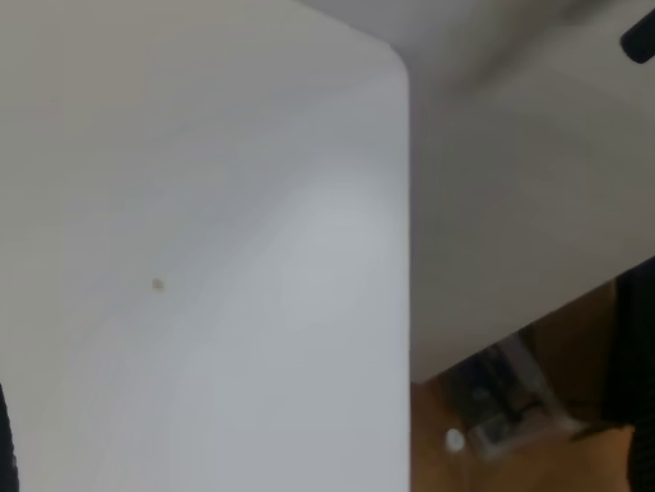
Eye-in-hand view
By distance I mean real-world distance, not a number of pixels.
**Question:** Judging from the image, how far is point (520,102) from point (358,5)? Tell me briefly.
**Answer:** Looks like 0.184 m.

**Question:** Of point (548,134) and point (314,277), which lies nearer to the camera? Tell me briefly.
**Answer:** Going with point (314,277).

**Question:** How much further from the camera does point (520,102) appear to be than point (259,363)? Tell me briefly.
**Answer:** Approximately 0.300 m.

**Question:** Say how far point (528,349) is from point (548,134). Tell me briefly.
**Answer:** About 0.567 m.

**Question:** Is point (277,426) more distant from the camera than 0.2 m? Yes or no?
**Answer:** yes

